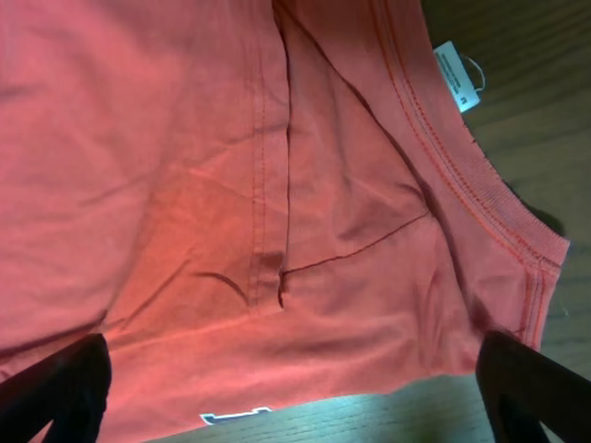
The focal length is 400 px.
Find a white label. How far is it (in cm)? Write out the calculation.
Pixel: (451, 67)
Edge pixels: (441, 45), (471, 107)
Size in pixels = √((471 − 441)² + (107 − 45)²) = 69 px
True size ≈ 3.2 cm
Depth = focal length × true size / size in pixels = 400 × 3.2 / 69 = 18.6 cm
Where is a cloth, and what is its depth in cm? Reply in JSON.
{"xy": [202, 185], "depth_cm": 21.9}
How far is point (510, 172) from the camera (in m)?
0.19
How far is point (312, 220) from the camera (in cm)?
21.5
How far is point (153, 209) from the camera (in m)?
0.23
